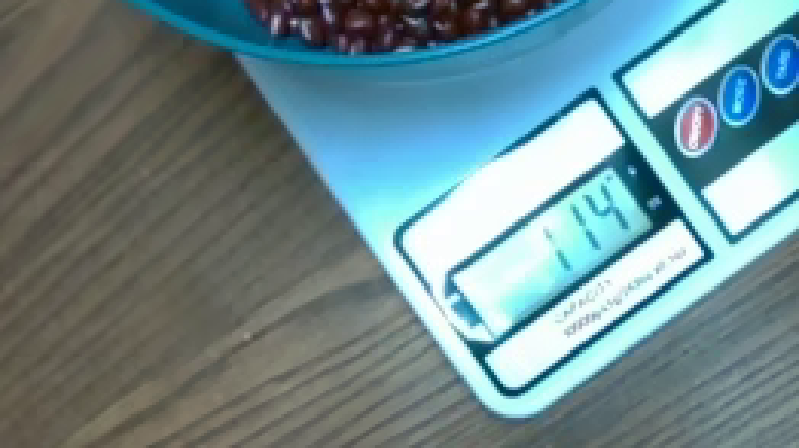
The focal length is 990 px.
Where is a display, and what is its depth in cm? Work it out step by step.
Location: (596, 224)
Edge pixels: (473, 306), (631, 198)
Span in the image = √((631 - 473)² + (306 - 198)²) = 191 px
Real span ≈ 5.2 cm
Distance = focal length · real span / span in the image = 990 · 5.2 / 191 = 27.0 cm
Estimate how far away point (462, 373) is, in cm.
28.5
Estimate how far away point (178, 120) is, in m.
0.29
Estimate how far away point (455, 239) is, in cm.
26.7
